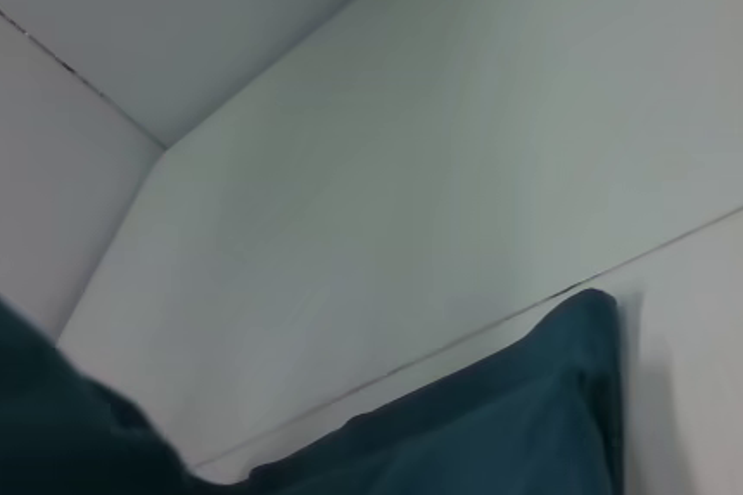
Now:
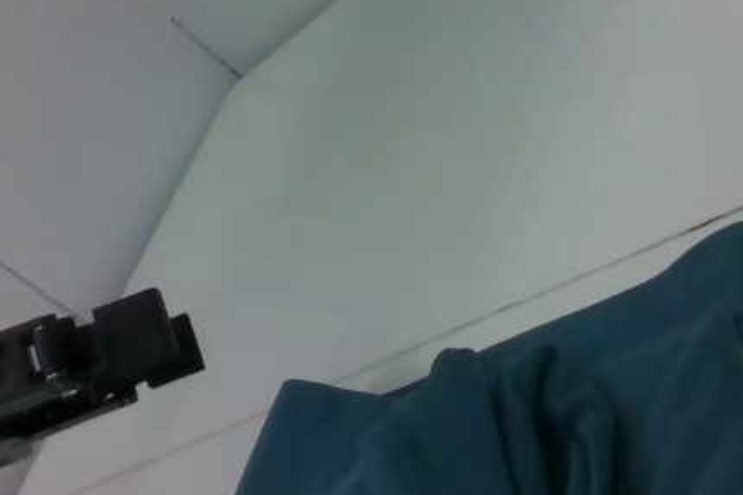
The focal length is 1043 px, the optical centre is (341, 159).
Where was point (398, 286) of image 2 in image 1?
[303, 351]
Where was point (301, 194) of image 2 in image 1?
[219, 264]
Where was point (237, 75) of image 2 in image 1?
[163, 146]
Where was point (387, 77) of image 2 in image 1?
[302, 150]
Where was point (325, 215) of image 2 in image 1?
[240, 284]
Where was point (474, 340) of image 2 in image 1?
[367, 400]
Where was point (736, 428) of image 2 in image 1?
[578, 472]
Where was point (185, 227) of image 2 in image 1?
[108, 297]
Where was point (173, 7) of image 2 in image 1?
[99, 82]
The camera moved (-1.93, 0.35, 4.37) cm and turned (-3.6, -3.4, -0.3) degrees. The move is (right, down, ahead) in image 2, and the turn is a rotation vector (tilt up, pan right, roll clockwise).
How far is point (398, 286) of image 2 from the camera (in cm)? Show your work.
Same point in image 1: (303, 351)
Lens distortion: small
Without the rotation = (303, 351) rotated by (3.6, 3.4, 0.3) degrees = (364, 284)
Disparity in x = 364 - 398 = -34 px
Pixels from centre = 364 - 341 = 23 px
Depth = (focal length · move right - pixels from centre · move ahead) / disparity = (1043 · (-1.93) - 23 · 4.37) / (-34) = (-2012.99 - 100.51) / (-34) = -2113.5 / (-34) = 62.2 cm
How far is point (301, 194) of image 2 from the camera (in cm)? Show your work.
Same point in image 1: (219, 264)
Lens distortion: small
Without the rotation = (219, 264) rotated by (3.6, 3.4, 0.3) degrees = (281, 197)
Disparity in x = 281 - 301 = -20 px
Pixels from centre = 281 - 341 = -60 px
Depth = (focal length · move right - pixels from centre · move ahead) / disparity = (1043 · (-1.93) - (-60) · 4.37) / (-20) = (-2012.99 - (-262.2)) / (-20) = -1750.79 / (-20) = 87.5 cm
